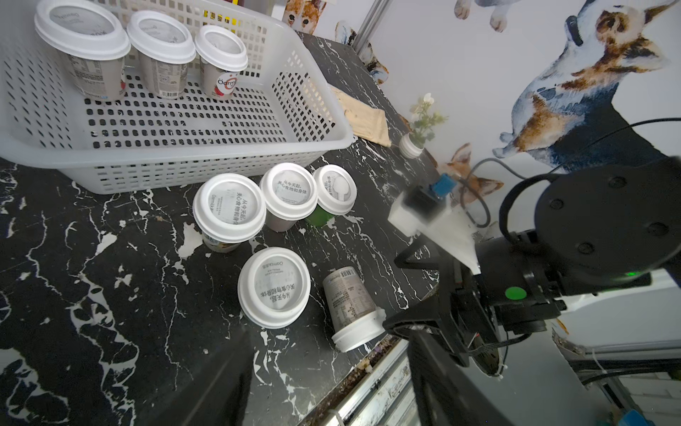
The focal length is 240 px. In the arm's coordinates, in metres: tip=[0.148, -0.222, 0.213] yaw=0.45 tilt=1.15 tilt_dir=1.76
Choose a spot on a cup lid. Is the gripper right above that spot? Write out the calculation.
Cup lid: pixel (221, 48)
Spot straight below the gripper: (231, 368)
Gap right in the image ≈ -0.115 m
Gap up in the image ≈ 0.367 m
Image right, in the arm's axes = (cos(yaw), sin(yaw)) = (cos(0.45), sin(0.45)) = (0.900, 0.435)
Image up, in the arm's axes = (-sin(yaw), cos(yaw)) = (-0.435, 0.900)
Move = gap right × image right + gap up × image up = -0.115 × (0.900, 0.435) + 0.367 × (-0.435, 0.900) = (-0.263, 0.280) m
New position = tip + move = (0.148, -0.222) + (-0.263, 0.280) = (-0.115, 0.058) m
Distance to move = √((-0.263)² + 0.280²) = 0.384 m
Lined up (within 0.02 m)? 0.384 ≥ 0.02, so no
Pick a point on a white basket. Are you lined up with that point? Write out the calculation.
White basket: pixel (67, 125)
Spot straight below the gripper: (231, 368)
Gap right in the image ≈ -0.218 m
Gap up in the image ≈ 0.200 m
Image right, in the arm's axes = (cos(yaw), sin(yaw)) = (cos(0.45), sin(0.45)) = (0.900, 0.435)
Image up, in the arm's axes = (-sin(yaw), cos(yaw)) = (-0.435, 0.900)
Move = gap right × image right + gap up × image up = -0.218 × (0.900, 0.435) + 0.200 × (-0.435, 0.900) = (-0.283, 0.085) m
New position = tip + move = (0.148, -0.222) + (-0.283, 0.085) = (-0.135, -0.137) m
Distance to move = √((-0.283)² + 0.085²) = 0.295 m
Lined up (within 0.02 m)? 0.295 ≥ 0.02, so no
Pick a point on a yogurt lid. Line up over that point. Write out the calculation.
Yogurt lid: pixel (157, 31)
Spot straight below the gripper: (231, 368)
Gap right in the image ≈ -0.183 m
Gap up in the image ≈ 0.335 m
Image right, in the arm's axes = (cos(yaw), sin(yaw)) = (cos(0.45), sin(0.45)) = (0.900, 0.435)
Image up, in the arm's axes = (-sin(yaw), cos(yaw)) = (-0.435, 0.900)
Move = gap right × image right + gap up × image up = -0.183 × (0.900, 0.435) + 0.335 × (-0.435, 0.900) = (-0.310, 0.222) m
New position = tip + move = (0.148, -0.222) + (-0.310, 0.222) = (-0.162, 0.000) m
Distance to move = √((-0.310)² + 0.222²) = 0.381 m
Lined up before moving (within 0.02 m)? 0.381 ≥ 0.02, so no
